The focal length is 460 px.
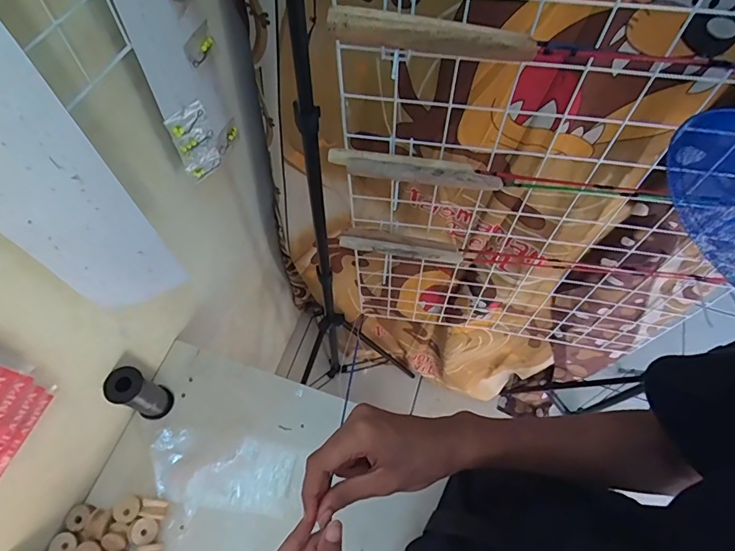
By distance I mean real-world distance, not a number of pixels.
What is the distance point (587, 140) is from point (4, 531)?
0.817 meters

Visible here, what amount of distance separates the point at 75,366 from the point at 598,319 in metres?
0.863

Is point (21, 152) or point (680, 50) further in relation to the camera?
point (680, 50)

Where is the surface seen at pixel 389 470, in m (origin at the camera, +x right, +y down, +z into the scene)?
(0.018, 0.155, 0.363)

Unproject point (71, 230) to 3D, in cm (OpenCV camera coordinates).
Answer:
(-25.8, -3.9, 39.8)

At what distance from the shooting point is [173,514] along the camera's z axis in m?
0.624

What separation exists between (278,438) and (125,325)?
27.0 centimetres

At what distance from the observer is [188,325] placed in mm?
769

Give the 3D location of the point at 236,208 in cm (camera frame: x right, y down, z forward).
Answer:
(-23.7, -12.2, 82.5)

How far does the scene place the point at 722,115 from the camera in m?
0.431

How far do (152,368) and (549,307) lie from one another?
715 millimetres

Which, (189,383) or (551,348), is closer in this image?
(189,383)

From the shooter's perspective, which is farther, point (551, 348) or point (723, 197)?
point (551, 348)

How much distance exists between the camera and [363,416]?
36.6 centimetres

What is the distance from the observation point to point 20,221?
1.198 feet

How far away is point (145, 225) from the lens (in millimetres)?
440

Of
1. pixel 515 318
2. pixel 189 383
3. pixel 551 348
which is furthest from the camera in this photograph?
pixel 551 348

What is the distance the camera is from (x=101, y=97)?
45.8 cm

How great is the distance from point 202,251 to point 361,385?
2.688 ft

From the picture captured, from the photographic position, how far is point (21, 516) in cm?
53.5

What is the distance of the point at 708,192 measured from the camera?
0.536 metres

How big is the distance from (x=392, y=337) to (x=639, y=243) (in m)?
0.769

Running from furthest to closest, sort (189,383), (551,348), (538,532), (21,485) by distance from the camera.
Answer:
1. (551,348)
2. (189,383)
3. (21,485)
4. (538,532)
